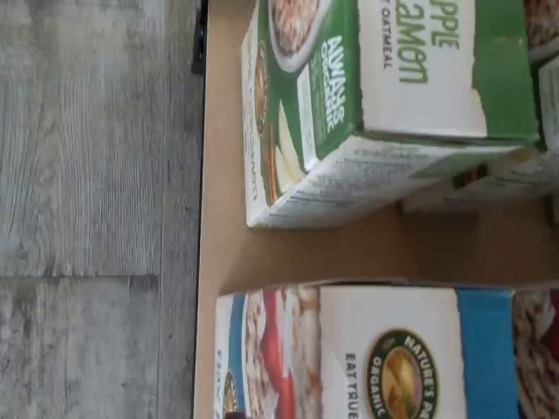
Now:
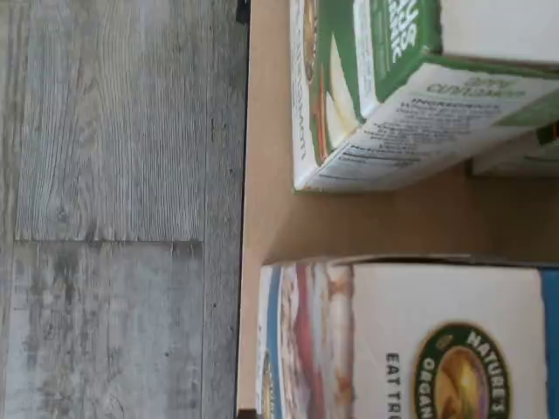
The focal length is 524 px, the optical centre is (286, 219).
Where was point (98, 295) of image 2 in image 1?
[56, 329]
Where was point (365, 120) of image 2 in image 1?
[308, 172]
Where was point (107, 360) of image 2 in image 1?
[65, 392]
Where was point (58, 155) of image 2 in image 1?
[19, 195]
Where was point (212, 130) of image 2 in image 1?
[168, 171]
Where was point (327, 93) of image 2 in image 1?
[276, 147]
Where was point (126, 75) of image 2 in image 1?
[86, 120]
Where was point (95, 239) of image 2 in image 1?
[53, 275]
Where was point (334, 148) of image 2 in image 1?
[282, 193]
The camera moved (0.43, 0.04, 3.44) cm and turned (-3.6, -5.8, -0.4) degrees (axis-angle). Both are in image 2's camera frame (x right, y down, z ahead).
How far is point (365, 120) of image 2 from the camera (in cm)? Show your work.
Match in image 1: (308, 172)
Lens distortion: small
With the camera's turn undone = (308, 172) rotated by (3.6, 5.8, 0.4) degrees = (362, 138)
Disparity in y = 138 - 120 = 18 px
Pixels from centre = 138 - 219 = -81 px
Depth = (focal length · move down - pixels from centre · move ahead) / disparity = (524 · 0.04 - (-81) · 3.44) / 18 = (20.96 - (-278.64)) / 18 = 299.6 / 18 = 16.6 cm
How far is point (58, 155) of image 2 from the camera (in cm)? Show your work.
Match in image 1: (19, 195)
Lens distortion: small
With the camera's turn undone = (19, 195) rotated by (3.6, 5.8, 0.4) degrees = (82, 162)
Disparity in x = 82 - 58 = 24 px
Pixels from centre = 82 - 286 = -204 px
Depth = (focal length · move right - pixels from centre · move ahead) / disparity = (524 · 0.43 - (-204) · 3.44) / 24 = (225.32 - (-701.76)) / 24 = 927.08 / 24 = 38.6 cm
